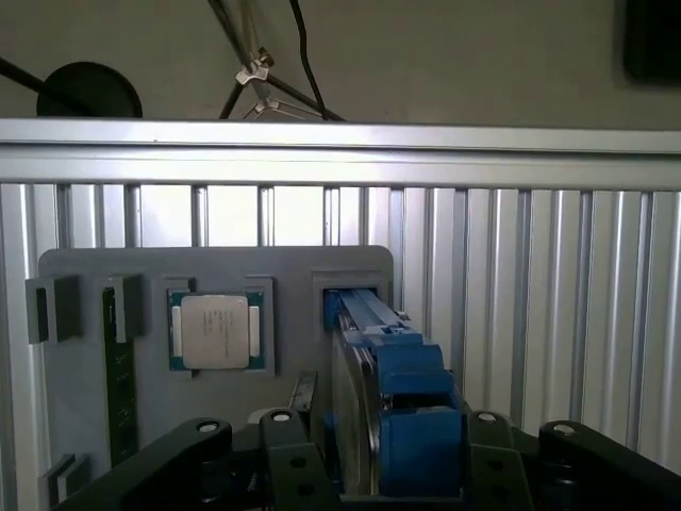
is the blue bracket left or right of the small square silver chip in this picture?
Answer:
Right
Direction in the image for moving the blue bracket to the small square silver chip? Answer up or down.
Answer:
Up
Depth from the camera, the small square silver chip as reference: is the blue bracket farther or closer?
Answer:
Closer
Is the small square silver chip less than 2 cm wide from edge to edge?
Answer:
No
